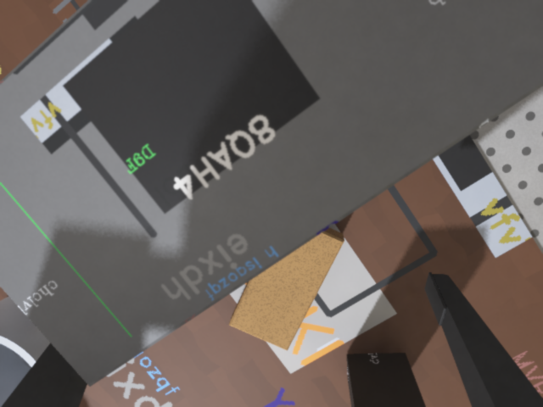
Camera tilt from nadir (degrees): 14
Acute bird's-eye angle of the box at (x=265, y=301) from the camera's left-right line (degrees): 66
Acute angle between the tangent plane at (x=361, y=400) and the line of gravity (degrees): 0
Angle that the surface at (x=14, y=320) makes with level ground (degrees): 89
